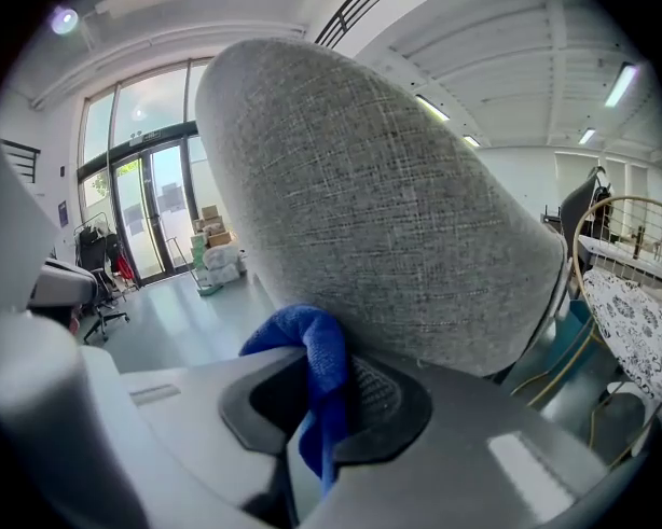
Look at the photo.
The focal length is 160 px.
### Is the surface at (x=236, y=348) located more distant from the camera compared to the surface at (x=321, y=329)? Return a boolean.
True

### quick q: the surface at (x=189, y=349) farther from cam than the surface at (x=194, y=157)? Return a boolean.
False

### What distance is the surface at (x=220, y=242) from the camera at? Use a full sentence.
Measured from the camera, the surface at (x=220, y=242) is 183.7 cm away.

